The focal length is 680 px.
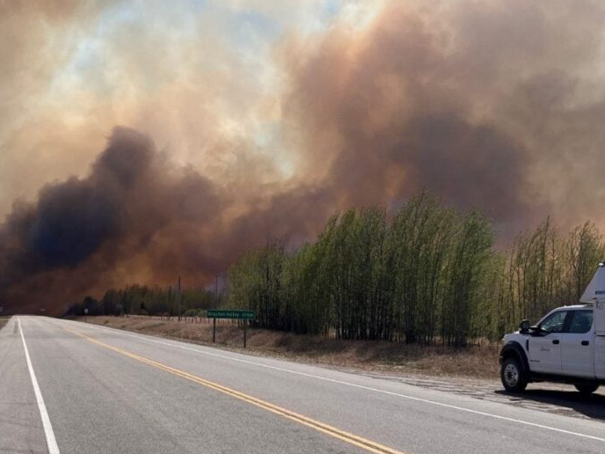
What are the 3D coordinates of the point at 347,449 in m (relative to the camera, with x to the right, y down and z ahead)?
(0.62, 3.05, 9.35)

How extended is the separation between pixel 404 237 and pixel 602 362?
2701 centimetres

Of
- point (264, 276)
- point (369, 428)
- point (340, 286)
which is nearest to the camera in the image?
point (369, 428)

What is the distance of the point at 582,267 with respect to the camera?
123 ft

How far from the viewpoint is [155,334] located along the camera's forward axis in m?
67.4

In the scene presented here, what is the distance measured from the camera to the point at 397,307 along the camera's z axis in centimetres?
4181

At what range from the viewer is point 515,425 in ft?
40.0

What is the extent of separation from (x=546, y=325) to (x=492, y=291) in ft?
73.0

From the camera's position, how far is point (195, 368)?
2302 centimetres

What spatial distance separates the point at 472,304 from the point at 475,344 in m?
2.52

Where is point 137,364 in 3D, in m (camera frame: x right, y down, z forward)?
(-5.98, 5.00, 24.25)

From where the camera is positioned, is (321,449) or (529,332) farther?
(529,332)

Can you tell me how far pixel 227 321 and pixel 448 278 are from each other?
142ft

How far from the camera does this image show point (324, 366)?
94.0ft

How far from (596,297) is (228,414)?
30.2ft

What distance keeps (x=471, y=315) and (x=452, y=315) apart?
1.05m

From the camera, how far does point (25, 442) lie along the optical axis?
9845 mm

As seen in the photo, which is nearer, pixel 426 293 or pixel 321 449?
pixel 321 449

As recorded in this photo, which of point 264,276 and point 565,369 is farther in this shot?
point 264,276

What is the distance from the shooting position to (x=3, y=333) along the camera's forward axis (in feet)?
194

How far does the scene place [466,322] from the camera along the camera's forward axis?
38045 millimetres

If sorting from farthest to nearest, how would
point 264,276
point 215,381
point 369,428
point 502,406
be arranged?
point 264,276, point 215,381, point 502,406, point 369,428

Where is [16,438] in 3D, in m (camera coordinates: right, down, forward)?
(-4.39, 3.25, 10.14)
